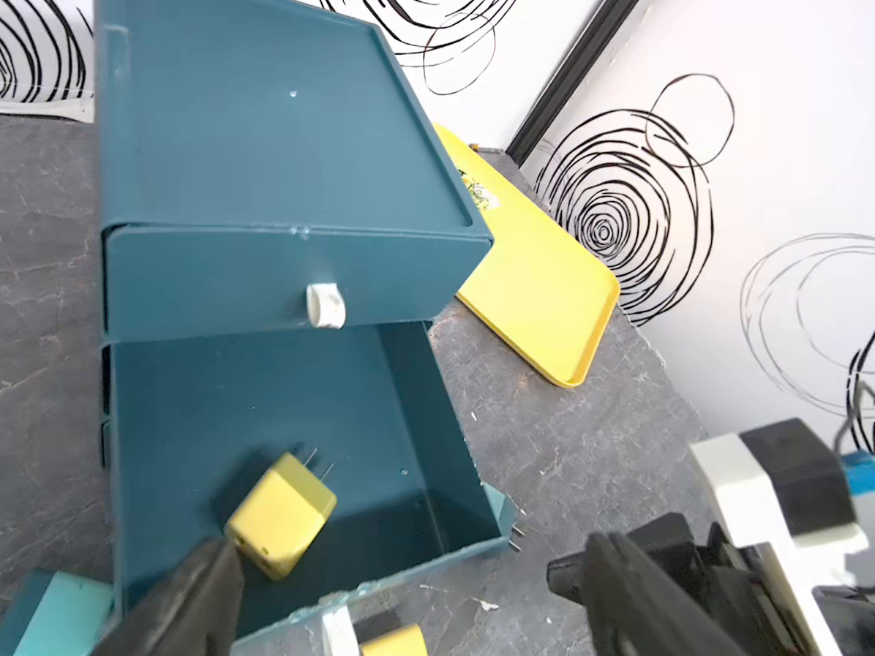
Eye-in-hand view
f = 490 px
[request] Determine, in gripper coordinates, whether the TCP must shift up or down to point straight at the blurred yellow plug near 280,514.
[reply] Down.
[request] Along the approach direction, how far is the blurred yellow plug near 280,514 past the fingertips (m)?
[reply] Roughly 0.115 meters.
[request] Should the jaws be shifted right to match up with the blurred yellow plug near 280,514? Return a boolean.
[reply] False
